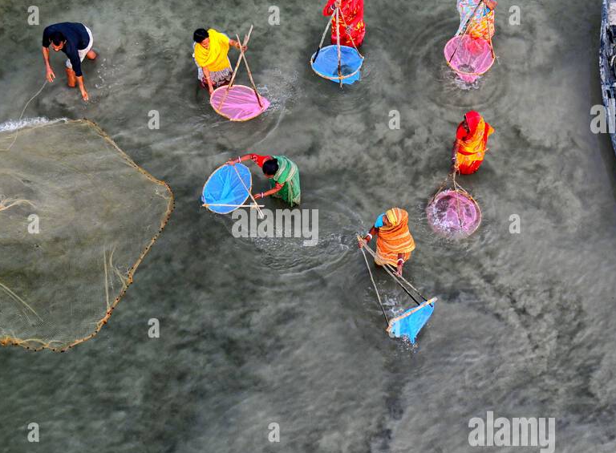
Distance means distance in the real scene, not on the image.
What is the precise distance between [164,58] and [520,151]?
5584mm

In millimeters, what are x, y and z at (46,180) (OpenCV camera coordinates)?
(-3634, -636, 11679)

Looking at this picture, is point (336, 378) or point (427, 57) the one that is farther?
point (427, 57)

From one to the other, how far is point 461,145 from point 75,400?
6222 millimetres

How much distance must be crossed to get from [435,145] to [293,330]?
3569 millimetres

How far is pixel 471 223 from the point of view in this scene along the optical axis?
12.1 m

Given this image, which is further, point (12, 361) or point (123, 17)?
point (123, 17)

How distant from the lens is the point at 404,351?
1137 centimetres

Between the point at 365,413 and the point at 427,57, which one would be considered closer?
the point at 365,413

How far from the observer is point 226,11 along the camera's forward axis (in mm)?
13516

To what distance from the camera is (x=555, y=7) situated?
13794 millimetres

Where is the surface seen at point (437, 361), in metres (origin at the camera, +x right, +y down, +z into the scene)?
(1.73, 1.81, 11.34)

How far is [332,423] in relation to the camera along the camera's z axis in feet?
36.1

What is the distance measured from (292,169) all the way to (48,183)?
3.40 m

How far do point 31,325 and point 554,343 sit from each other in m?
7.04

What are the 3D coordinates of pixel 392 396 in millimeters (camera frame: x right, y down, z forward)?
(1118, 2252, 11161)

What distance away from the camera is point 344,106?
1287 centimetres

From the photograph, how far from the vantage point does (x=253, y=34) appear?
1336cm

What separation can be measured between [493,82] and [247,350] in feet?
18.6

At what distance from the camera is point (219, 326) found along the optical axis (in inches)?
451

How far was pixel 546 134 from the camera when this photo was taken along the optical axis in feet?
42.3
